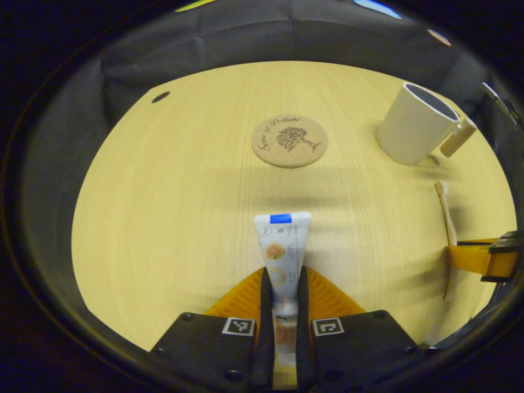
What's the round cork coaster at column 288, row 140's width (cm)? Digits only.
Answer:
10.1
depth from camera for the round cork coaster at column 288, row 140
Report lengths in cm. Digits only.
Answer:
21.8
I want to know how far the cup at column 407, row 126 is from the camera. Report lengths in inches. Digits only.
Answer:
5.8
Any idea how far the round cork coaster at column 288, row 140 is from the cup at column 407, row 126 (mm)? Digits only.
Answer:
155
